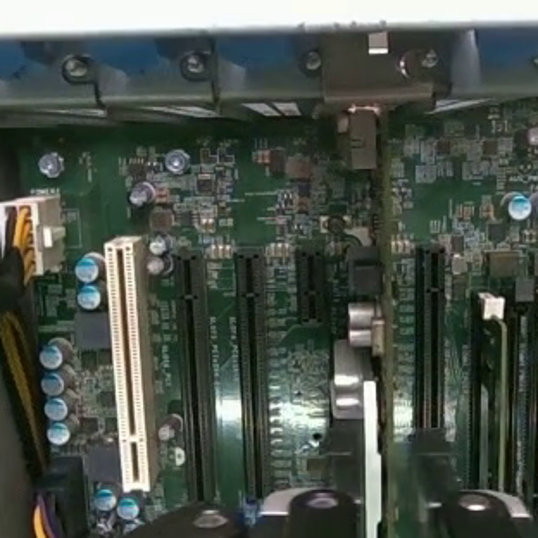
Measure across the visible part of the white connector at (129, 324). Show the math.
Physical size ~ 8.7 cm
Edges: (125, 236), (138, 489)
Size in pixels = sqrt((138 - 125)**2 + (489 - 236)**2) = 253 px
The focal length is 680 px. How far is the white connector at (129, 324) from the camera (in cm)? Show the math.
Depth = focal length * physical size / size in pixels = 680 * 8.7 / 253 = 23.4 cm
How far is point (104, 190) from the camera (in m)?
0.227
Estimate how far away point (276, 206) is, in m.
0.231
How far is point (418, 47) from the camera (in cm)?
11.9
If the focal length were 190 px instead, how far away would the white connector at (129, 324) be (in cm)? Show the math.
Depth = focal length * physical size / size in pixels = 190 * 8.7 / 253 = 6.5 cm
